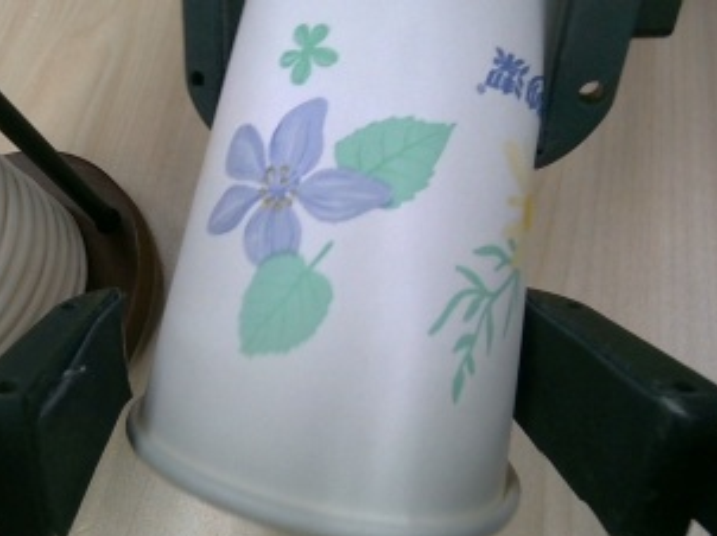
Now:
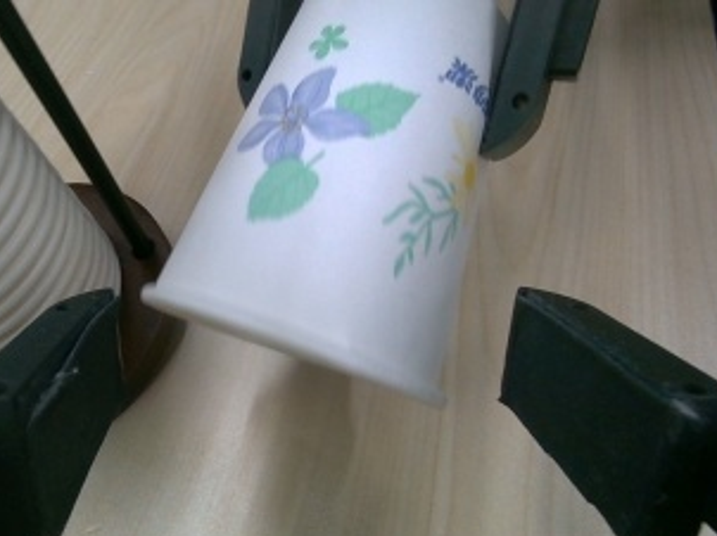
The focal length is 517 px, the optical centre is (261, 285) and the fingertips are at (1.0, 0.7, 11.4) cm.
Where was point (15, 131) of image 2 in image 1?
out of view
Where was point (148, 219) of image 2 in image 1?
[108, 185]
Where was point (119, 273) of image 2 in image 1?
[84, 254]
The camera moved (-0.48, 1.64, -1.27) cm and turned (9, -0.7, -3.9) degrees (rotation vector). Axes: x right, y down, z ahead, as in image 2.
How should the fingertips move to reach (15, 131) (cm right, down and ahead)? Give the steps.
Same point in image 1: out of view, so can't triangulate
Estimated depth ≈ 12.8 cm
Right of the camera = (x - centre x) * depth / focal length = (15 - 261) * 12.8 / 517 = -6.1 cm
Down from the camera = (y - centre y) * depth / focal length = (131 - 285) * 12.8 / 517 = -3.8 cm
From the fingertips = (right, down, depth) - fingertips = (-6.1, -3.8, 12.8) - (1.0, 0.7, 11.4) = (-7.1, -4.5, 1.4) cm
Between the fingers? no
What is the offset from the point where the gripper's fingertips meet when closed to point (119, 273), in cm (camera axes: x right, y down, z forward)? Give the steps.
Same point in image 1: (84, 254)
Lens distortion: small
Without the rotation = (84, 254) rotated by (-9, 0.7, 3.9) degrees = (91, 324)
Parallax in y = 324 - 273 = 51 px
Pixels from centre = 324 - 285 = 39 px
Depth = (focal length * move down - pixels from centre * move ahead) / parallax = (517 * 1.64 - 39 * (-1.27)) / 51 = (847.88 - (-49.53)) / 51 = 897.41 / 51 = 17.6 cm
Right of the camera = (x - centre x) * depth / focal length = (119 - 261) * 17.6 / 517 = -4.8 cm
Down from the camera = (y - centre y) * depth / focal length = (273 - 285) * 17.6 / 517 = -0.4 cm
From the fingertips = (right, down, depth) - fingertips = (-4.8, -0.4, 17.6) - (1.0, 0.7, 11.4) = (-5.8, -1.1, 6.2) cm
Between the fingers? no
